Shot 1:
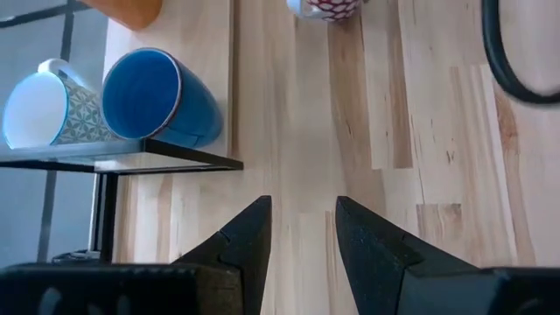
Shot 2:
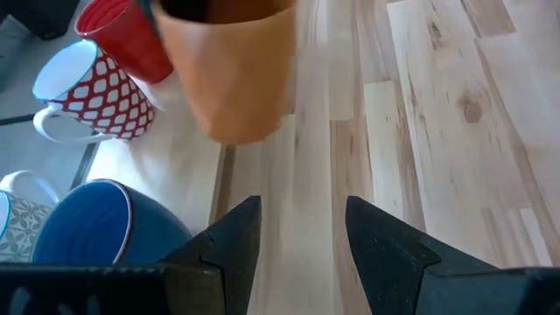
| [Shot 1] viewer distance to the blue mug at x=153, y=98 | 300 mm. |
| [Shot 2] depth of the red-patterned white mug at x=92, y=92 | 295 mm. |
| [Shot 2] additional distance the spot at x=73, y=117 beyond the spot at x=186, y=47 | 145 mm. |
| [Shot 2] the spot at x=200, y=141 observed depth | 337 mm. |
